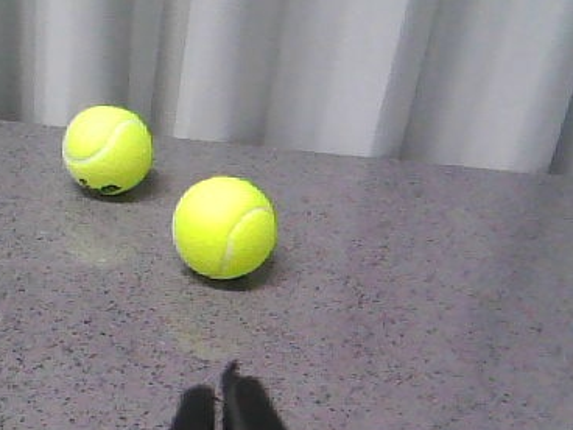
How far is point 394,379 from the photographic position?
436 mm

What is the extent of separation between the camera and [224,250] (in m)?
0.47

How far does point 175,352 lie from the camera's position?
0.42 metres

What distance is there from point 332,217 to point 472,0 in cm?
25.0

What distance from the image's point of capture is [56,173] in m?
0.60

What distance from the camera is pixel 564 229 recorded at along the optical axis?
26.05 inches

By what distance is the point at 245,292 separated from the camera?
48.8 centimetres

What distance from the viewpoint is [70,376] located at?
0.39 metres

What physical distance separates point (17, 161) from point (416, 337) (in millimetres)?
345

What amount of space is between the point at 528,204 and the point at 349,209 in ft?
0.57

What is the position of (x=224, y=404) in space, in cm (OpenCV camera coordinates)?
(-0.9, 2.6, 10.6)

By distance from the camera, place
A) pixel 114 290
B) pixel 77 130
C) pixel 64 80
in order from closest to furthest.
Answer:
1. pixel 114 290
2. pixel 77 130
3. pixel 64 80

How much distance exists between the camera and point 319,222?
0.60 metres

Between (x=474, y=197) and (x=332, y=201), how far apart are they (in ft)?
0.46

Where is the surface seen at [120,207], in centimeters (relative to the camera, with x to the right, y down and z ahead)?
(-12.4, -0.5, 56.4)

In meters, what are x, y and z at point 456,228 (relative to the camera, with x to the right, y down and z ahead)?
(0.135, 0.011, 0.630)

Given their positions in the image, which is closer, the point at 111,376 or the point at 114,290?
the point at 111,376

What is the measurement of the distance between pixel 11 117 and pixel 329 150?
12.00 inches

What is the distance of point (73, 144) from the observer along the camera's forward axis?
552mm

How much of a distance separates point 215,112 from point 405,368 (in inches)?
13.57

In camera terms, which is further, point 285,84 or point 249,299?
point 285,84

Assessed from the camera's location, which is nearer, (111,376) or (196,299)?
(111,376)

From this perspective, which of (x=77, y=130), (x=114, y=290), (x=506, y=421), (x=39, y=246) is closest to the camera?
(x=506, y=421)
